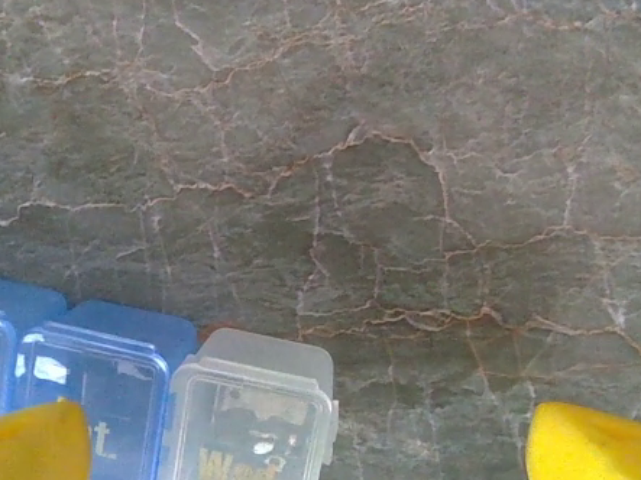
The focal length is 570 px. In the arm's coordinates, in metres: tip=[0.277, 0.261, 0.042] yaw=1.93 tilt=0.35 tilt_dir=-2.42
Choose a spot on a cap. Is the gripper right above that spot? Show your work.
Cap: pixel (248, 443)
Spot straight below the gripper: (313, 413)
Gap right in the picture ≈ -0.012 m
Gap up in the picture ≈ -0.006 m
Picture right, in the arm's axes = (cos(yaw), sin(yaw)) = (cos(1.93), sin(1.93)) = (-0.352, 0.936)
Picture up, in the arm's axes = (-sin(yaw), cos(yaw)) = (-0.936, -0.352)
Move = gap right × picture right + gap up × picture up = -0.012 × (-0.352, 0.936) + (-0.006) × (-0.936, -0.352) = (0.010, -0.009) m
Goal = tip + move = (0.277, 0.261) + (0.010, -0.009) = (0.287, 0.252) m
Length of the move = √(0.010² + (-0.009)²) = 0.013 m
Lined up (within 0.02 m)? 0.013 < 0.02, so yes
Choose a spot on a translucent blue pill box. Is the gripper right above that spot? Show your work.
Translucent blue pill box: pixel (106, 356)
Spot straight below the gripper: (313, 413)
Gap right in the picture ≈ -0.037 m
Gap up in the picture ≈ 0.010 m
Picture right, in the arm's axes = (cos(yaw), sin(yaw)) = (cos(1.93), sin(1.93)) = (-0.352, 0.936)
Picture up, in the arm's axes = (-sin(yaw), cos(yaw)) = (-0.936, -0.352)
Move = gap right × picture right + gap up × picture up = -0.037 × (-0.352, 0.936) + 0.010 × (-0.936, -0.352) = (0.004, -0.038) m
Goal = tip + move = (0.277, 0.261) + (0.004, -0.038) = (0.281, 0.223) m
Length of the move = √(0.004² + (-0.038)²) = 0.038 m
Lined up (within 0.02 m)? 0.038 ≥ 0.02, so no
